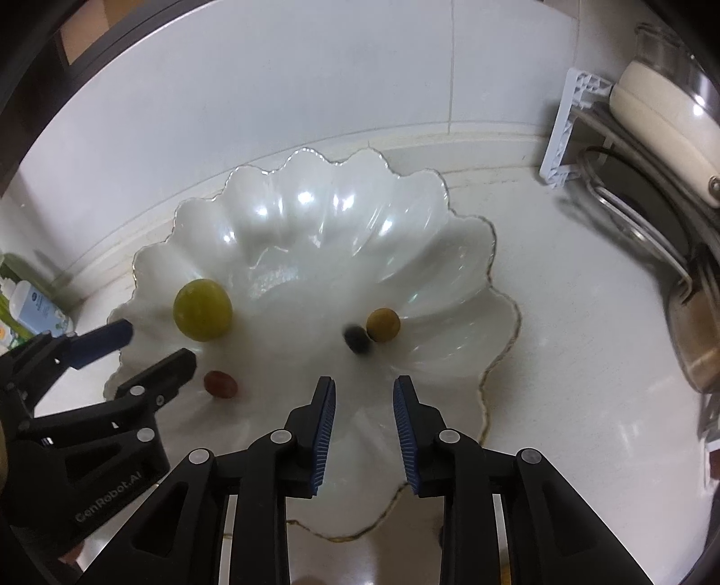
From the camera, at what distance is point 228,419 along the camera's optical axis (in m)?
0.169

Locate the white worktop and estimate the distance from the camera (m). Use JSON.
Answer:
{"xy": [584, 342], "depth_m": 0.179}

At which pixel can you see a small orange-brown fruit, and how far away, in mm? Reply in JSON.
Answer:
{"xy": [383, 324], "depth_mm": 180}

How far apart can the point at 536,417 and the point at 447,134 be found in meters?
0.295

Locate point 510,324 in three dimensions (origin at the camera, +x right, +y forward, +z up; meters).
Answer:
(0.072, 0.122, -0.007)

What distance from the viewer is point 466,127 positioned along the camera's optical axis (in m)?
0.256

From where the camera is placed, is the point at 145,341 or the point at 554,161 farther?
the point at 554,161

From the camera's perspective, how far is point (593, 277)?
0.207 m

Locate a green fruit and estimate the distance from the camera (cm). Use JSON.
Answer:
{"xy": [203, 309], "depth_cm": 17.7}

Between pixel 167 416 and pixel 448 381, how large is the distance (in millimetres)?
187

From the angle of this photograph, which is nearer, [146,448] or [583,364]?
[146,448]

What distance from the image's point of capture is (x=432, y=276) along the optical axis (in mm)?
189

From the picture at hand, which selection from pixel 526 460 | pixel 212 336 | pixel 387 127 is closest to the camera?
pixel 526 460

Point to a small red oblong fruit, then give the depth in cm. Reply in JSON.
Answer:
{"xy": [220, 384], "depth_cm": 17.3}

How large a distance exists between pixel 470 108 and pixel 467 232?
0.198 m

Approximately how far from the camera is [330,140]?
24.8 centimetres

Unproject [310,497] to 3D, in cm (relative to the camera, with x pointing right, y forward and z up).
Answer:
(-1.4, 6.2, -5.1)

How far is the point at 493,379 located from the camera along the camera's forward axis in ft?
0.582

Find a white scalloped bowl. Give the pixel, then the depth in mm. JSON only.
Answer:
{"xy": [315, 216], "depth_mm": 236}

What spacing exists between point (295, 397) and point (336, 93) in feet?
0.873

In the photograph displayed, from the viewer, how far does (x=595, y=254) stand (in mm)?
220

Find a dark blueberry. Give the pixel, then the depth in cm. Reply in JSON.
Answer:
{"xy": [357, 339], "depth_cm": 19.3}

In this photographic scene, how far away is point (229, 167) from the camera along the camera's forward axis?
24.0 cm
